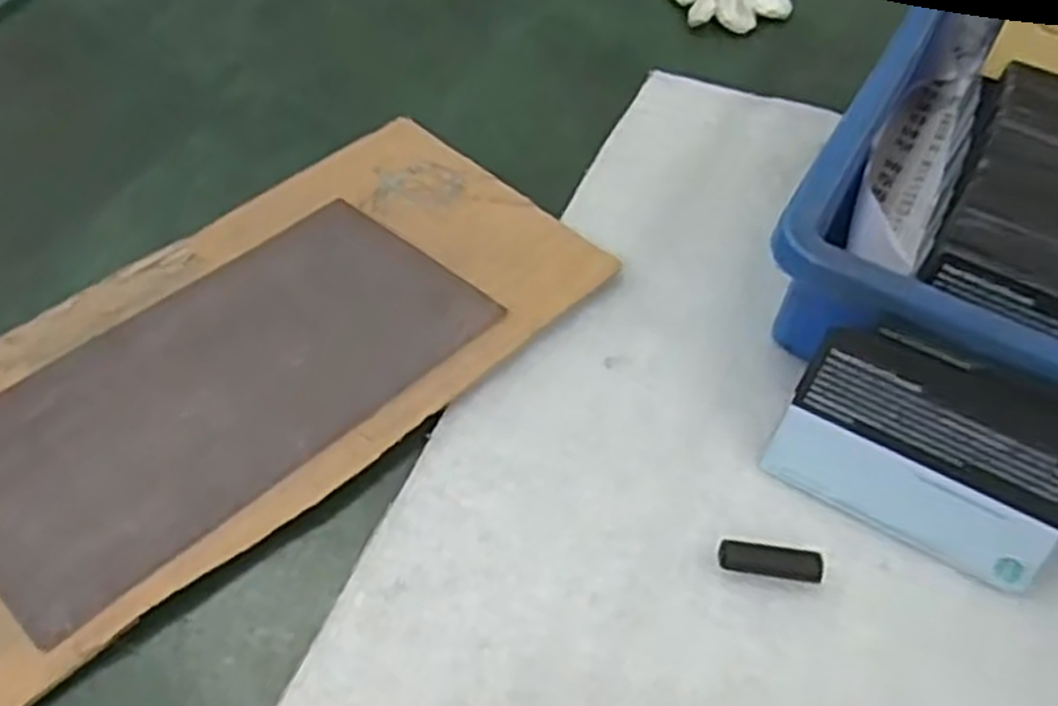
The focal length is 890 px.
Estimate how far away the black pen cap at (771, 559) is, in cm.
28.8
